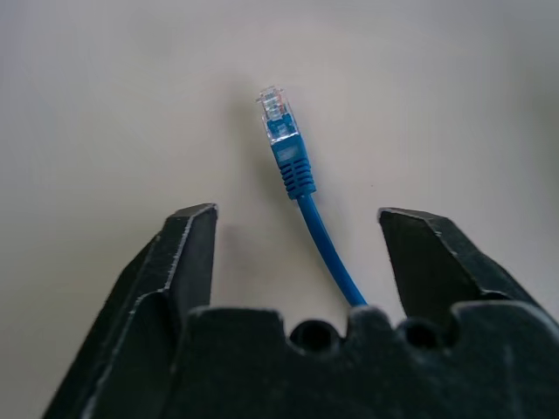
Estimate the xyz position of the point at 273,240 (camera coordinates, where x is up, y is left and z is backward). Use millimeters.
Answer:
(-11, 0, -124)

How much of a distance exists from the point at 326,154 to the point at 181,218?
7.0 cm

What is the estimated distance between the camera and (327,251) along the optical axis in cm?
11.8

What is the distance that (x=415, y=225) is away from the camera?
0.085 m

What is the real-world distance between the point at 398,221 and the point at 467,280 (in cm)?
4.0

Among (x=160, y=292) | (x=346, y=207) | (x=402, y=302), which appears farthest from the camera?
(x=346, y=207)

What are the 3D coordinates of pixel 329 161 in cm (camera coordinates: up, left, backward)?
(1.8, -2.1, -13.4)

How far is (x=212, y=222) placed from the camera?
114 mm

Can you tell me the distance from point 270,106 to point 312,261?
2.47 inches

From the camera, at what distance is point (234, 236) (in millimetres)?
124

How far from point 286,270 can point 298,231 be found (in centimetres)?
1.5

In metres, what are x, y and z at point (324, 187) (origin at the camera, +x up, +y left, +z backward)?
(0.008, -0.019, -0.130)

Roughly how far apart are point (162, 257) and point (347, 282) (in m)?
0.067

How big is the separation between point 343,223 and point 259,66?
0.256 feet

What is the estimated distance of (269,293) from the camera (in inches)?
4.61

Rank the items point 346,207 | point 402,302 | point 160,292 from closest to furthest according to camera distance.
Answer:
point 160,292 < point 402,302 < point 346,207

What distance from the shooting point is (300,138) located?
5.10 inches

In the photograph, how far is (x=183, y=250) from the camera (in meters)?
0.071

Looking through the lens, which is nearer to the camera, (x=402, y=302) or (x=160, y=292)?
(x=160, y=292)

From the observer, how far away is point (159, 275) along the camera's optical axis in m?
0.064

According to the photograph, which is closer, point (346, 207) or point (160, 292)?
point (160, 292)

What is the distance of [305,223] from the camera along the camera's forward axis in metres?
0.128

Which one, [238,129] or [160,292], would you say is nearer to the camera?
[160,292]
